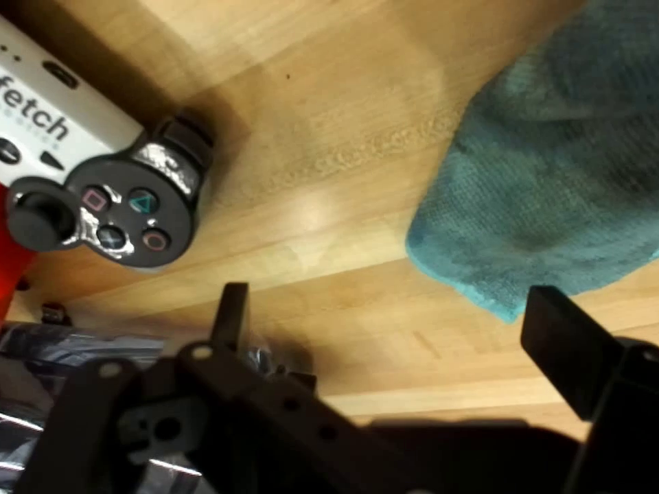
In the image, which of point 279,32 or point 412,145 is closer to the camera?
point 279,32

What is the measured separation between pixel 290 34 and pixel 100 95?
0.068m

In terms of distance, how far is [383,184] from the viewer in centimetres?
20.3

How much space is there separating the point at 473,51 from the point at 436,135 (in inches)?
1.23

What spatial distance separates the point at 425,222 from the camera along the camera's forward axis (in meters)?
0.195

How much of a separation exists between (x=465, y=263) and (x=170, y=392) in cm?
13.5

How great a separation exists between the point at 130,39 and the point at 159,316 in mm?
169

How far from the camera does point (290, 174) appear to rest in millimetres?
206

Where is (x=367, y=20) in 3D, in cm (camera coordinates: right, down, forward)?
(1.2, -7.2, 16.2)

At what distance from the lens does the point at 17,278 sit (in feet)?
0.607

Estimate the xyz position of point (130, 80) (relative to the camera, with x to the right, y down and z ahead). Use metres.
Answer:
(-0.075, -0.063, 0.186)

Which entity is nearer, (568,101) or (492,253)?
(568,101)

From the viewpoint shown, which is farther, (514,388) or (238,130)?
(514,388)

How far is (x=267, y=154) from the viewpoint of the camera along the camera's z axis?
0.659 feet

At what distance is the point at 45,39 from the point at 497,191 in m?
0.171

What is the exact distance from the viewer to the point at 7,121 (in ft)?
0.510

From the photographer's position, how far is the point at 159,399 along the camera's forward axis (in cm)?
10.6

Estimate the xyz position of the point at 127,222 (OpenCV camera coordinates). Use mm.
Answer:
(-72, -9, 175)

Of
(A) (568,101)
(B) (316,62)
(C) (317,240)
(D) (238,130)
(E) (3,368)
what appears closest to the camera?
(A) (568,101)

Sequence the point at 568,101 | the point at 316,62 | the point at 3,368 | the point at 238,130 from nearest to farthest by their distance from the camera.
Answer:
the point at 568,101 < the point at 316,62 < the point at 238,130 < the point at 3,368

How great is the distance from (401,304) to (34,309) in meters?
0.231

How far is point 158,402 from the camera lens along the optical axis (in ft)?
0.348

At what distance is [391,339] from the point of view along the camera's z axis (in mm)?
274
